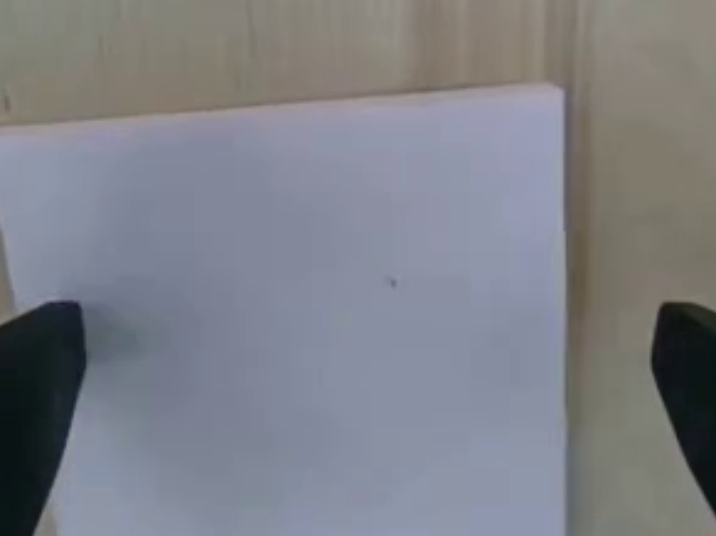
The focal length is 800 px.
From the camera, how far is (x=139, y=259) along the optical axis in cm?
10.3

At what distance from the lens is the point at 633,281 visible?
0.119m

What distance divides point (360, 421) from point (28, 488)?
4.6cm

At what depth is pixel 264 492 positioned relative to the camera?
4.63 inches

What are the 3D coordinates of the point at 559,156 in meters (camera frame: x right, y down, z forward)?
(0.027, -0.015, 0.107)

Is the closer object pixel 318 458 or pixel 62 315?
pixel 62 315

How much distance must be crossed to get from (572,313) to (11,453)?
0.079 metres

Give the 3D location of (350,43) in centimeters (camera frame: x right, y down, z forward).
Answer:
(-0.1, -2.9, 10.2)

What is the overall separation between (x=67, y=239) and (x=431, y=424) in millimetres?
57

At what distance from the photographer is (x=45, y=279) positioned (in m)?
0.102

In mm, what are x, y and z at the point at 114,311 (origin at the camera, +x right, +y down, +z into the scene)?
(-33, 6, 105)

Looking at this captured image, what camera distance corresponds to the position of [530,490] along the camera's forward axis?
0.400 ft

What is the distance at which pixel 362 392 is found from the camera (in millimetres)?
114

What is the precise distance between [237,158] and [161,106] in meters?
0.012

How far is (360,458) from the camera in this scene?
0.117 metres

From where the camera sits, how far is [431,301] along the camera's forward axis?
0.359 feet

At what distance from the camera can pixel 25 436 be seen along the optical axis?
86 mm

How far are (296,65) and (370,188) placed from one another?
0.019 m

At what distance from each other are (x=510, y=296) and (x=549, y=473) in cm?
2.9

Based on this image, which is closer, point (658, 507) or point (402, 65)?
point (402, 65)

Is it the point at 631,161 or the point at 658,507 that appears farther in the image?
the point at 658,507
